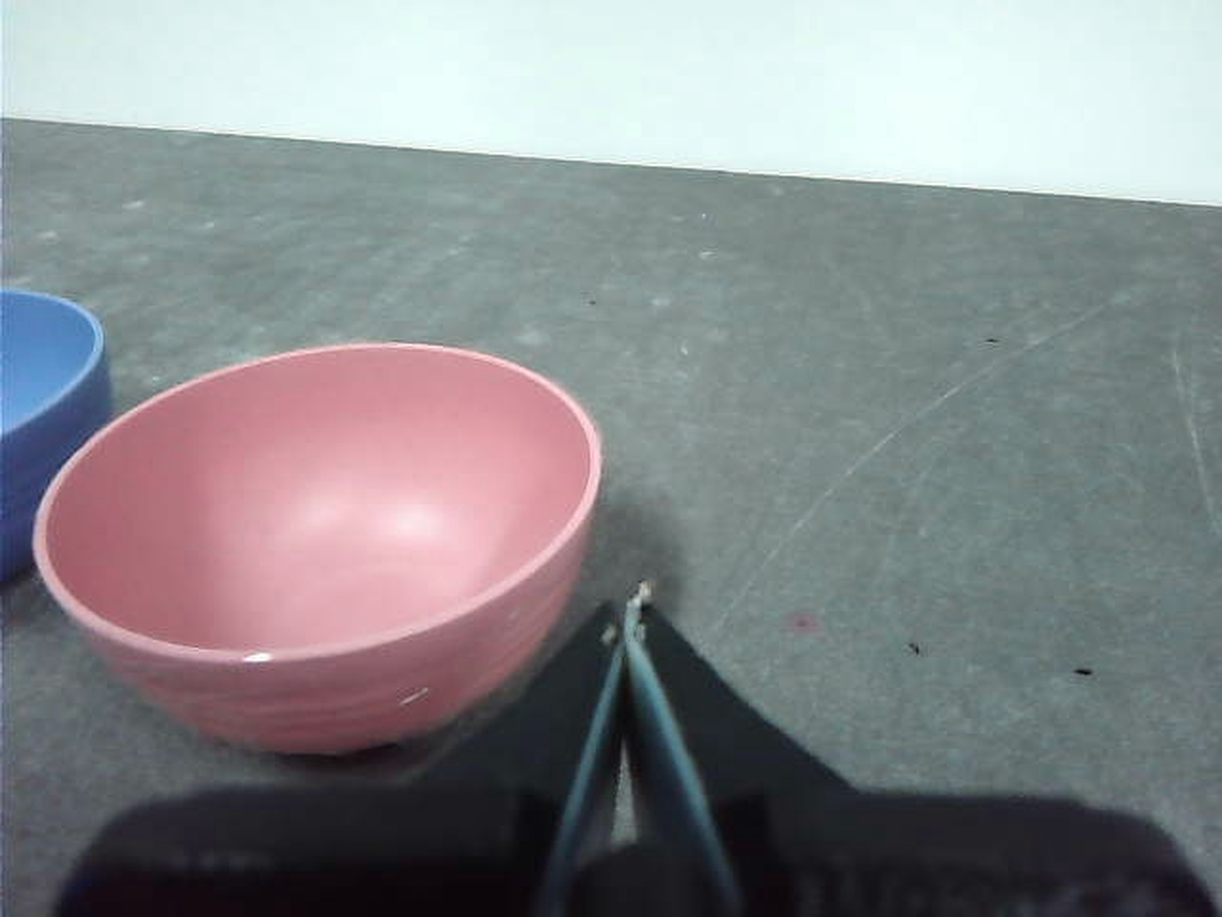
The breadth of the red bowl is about 0.137 m.
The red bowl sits 0.305 m from the camera.
